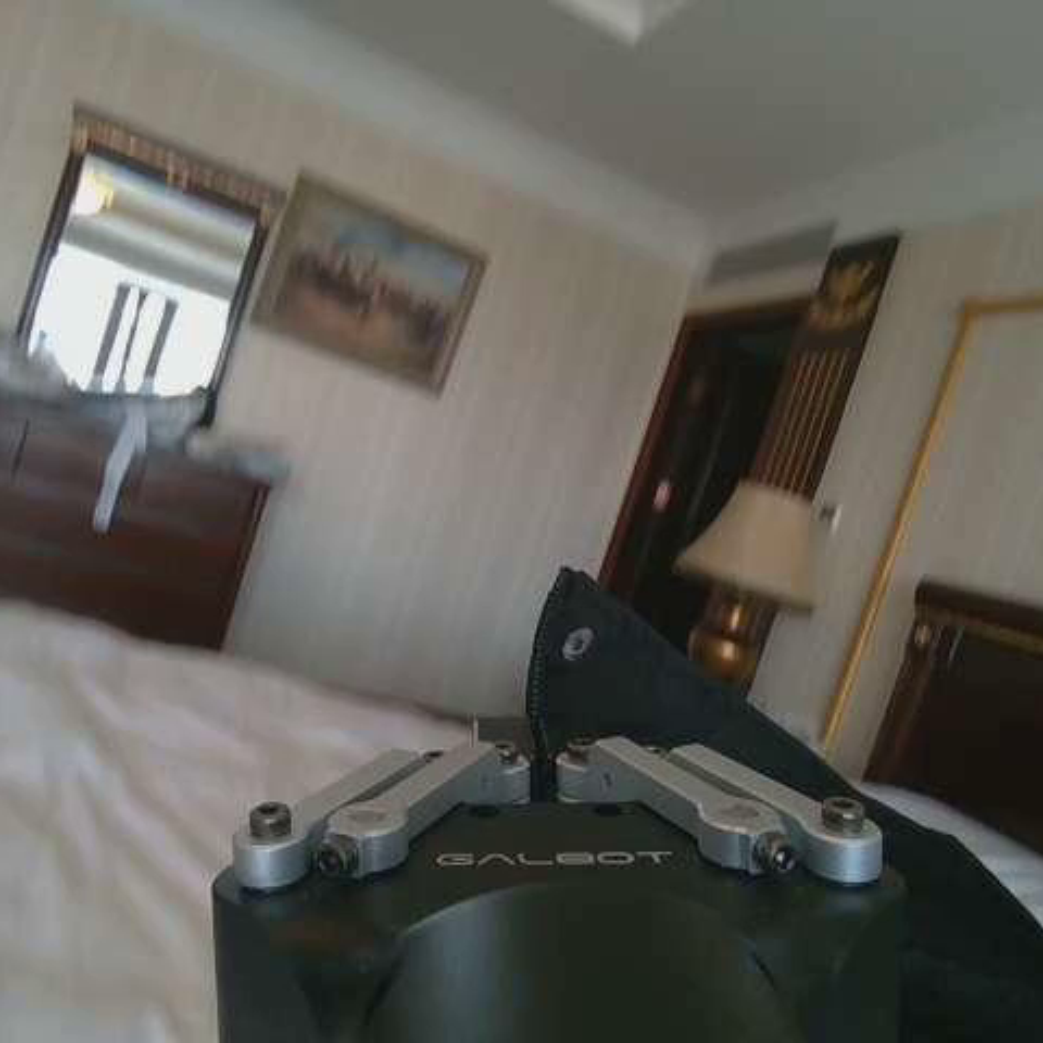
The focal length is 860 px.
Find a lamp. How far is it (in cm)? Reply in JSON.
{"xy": [755, 548], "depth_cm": 251.3}
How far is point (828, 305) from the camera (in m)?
2.97
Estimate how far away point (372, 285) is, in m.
3.43
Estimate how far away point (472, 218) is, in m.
3.54
